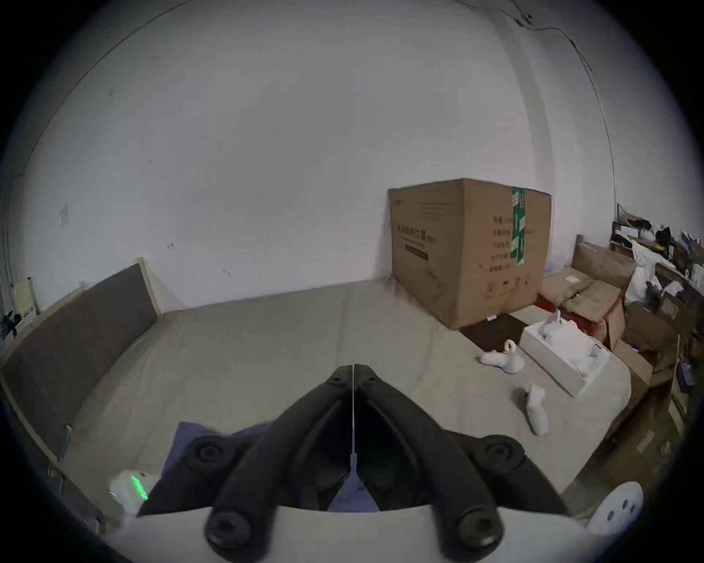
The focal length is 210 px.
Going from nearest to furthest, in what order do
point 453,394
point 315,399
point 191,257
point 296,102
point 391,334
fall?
point 315,399
point 453,394
point 391,334
point 296,102
point 191,257

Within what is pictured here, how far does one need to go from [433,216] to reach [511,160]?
1.105 meters

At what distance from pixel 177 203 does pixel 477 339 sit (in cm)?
148.5

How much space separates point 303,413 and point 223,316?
1.005 meters

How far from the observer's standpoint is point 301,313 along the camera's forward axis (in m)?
0.851

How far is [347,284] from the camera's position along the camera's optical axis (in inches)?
44.03

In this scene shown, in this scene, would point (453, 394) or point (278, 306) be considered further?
point (278, 306)

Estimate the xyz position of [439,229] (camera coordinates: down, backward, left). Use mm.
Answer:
(-178, -654, -297)

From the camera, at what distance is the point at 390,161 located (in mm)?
961

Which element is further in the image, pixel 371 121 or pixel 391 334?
pixel 371 121

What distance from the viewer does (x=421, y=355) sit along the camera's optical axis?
0.552 metres

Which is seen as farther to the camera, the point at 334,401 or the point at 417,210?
the point at 417,210

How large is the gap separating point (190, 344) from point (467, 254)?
1052 mm

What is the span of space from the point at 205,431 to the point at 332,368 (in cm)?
37.8

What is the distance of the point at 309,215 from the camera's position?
0.991 meters

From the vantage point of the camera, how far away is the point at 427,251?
2.489 ft

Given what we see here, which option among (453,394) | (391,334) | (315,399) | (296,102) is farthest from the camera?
(296,102)

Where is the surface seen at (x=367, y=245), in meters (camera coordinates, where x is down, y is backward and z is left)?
(-0.198, -1.103, -0.085)

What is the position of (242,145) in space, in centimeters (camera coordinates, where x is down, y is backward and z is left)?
(-67.2, -79.4, 53.8)

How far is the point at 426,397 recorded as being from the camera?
16.31 inches

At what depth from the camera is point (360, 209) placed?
3.379ft

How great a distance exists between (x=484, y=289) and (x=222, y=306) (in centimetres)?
120.7

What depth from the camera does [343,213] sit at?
1021 millimetres
